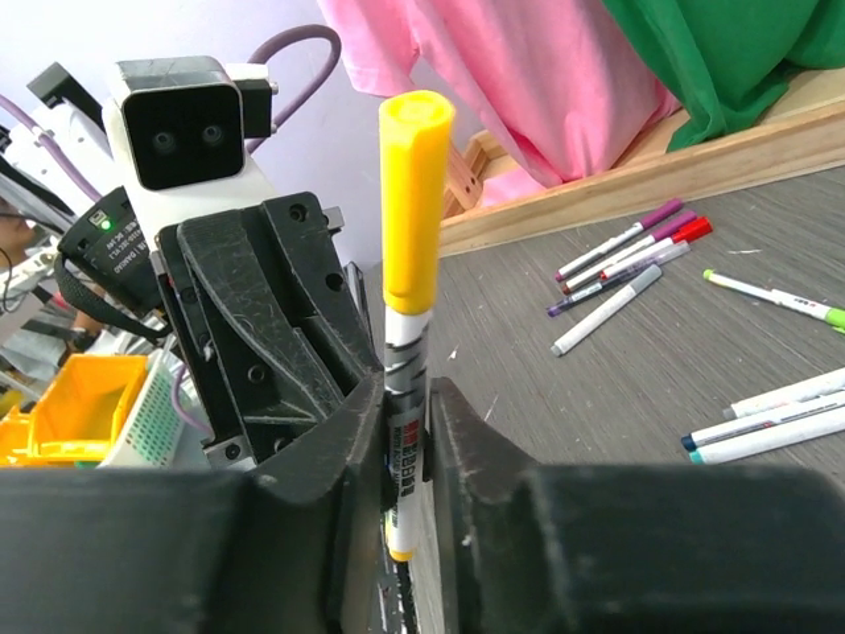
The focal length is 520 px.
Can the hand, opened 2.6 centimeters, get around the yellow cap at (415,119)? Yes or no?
Yes.
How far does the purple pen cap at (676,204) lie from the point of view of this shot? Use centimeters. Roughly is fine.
51 centimeters.
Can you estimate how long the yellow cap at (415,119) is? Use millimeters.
45 millimeters.
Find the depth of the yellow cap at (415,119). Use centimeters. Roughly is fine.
9 centimeters.
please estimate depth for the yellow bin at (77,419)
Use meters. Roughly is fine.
0.81 meters.
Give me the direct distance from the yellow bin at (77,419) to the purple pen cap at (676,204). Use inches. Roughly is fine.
35 inches.
